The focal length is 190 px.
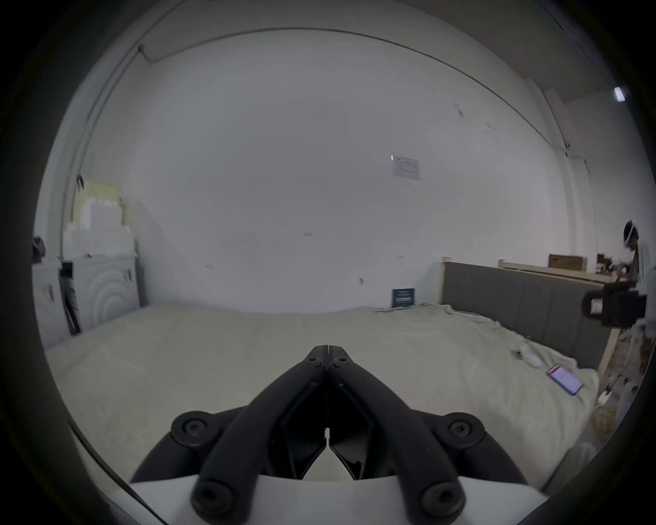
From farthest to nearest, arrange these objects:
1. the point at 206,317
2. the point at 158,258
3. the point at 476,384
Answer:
the point at 158,258 → the point at 206,317 → the point at 476,384

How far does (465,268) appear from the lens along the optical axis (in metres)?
0.973

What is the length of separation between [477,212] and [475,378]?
1439mm

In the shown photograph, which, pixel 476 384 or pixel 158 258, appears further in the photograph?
pixel 158 258

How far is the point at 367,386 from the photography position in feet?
0.224

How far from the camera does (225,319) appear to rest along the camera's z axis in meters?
0.909

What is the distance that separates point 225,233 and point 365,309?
38.94 inches

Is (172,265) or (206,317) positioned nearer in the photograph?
(206,317)

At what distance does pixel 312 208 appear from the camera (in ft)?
3.746

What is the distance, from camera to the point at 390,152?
1168 mm

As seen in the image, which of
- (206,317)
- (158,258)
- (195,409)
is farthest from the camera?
(158,258)

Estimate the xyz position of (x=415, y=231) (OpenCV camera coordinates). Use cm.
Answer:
(59.7, -21.7, 123.7)

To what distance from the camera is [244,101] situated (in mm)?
999

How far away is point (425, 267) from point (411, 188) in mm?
570

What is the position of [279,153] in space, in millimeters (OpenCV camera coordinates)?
(-311, -695, 1082)

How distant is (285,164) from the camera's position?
1095 millimetres

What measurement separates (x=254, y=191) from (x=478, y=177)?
5.992ft

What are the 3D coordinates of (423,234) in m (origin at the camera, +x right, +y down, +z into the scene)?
(0.667, -0.202, 1.247)

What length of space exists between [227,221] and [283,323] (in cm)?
70.9

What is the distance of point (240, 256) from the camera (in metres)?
1.112

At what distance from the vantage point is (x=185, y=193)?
1024 mm

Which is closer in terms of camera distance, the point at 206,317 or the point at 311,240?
the point at 206,317

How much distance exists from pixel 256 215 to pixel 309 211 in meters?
0.325
